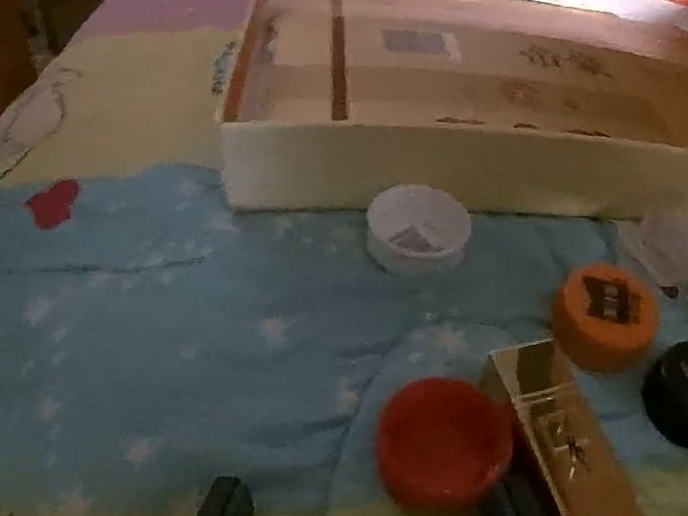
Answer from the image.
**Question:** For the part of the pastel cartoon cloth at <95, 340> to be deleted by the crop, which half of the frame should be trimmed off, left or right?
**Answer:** Left.

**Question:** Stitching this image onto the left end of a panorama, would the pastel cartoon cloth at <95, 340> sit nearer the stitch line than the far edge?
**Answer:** No.

